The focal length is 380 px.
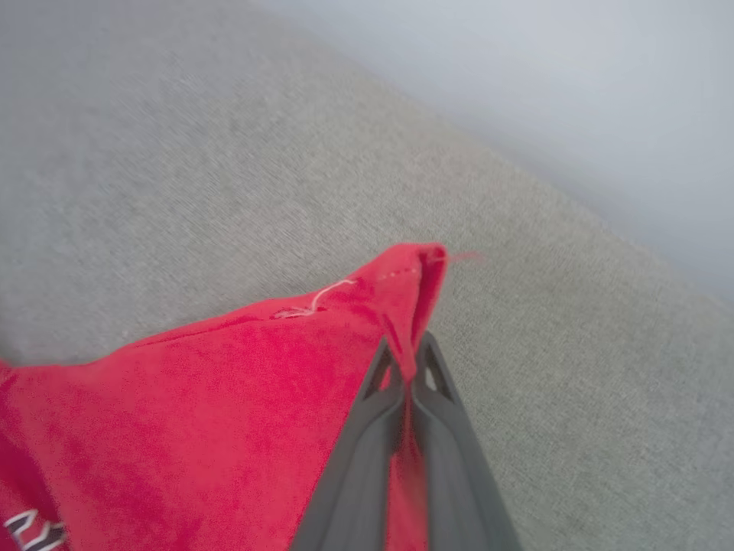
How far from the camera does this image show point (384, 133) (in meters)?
0.254

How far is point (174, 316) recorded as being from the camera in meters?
0.218

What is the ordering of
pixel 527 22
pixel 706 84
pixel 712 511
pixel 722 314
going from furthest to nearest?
pixel 527 22, pixel 706 84, pixel 722 314, pixel 712 511

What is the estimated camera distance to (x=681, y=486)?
0.151m

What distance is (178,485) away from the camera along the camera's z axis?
0.558 ft

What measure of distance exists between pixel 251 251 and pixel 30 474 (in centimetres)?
14.9

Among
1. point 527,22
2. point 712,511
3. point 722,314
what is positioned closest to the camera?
point 712,511

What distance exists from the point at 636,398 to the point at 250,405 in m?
0.188

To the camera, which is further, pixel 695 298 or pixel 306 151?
pixel 306 151

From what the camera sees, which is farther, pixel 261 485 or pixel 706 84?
pixel 706 84

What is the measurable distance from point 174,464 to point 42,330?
0.098 metres

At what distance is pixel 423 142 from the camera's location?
248mm

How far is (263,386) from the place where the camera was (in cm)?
18.2

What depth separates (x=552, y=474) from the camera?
16.1 centimetres

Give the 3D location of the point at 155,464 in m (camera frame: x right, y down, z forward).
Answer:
(-0.097, 0.087, 0.175)

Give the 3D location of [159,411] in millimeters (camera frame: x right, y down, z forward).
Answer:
(-99, 65, 184)

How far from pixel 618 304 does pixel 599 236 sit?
0.041m

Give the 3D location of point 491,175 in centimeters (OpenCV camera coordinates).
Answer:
(7.7, -6.2, 23.1)

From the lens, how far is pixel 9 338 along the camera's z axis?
0.655ft

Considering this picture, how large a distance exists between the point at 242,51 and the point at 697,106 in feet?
1.090

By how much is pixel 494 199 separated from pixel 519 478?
15.4cm

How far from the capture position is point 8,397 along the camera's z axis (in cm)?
19.2

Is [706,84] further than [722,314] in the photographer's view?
Yes
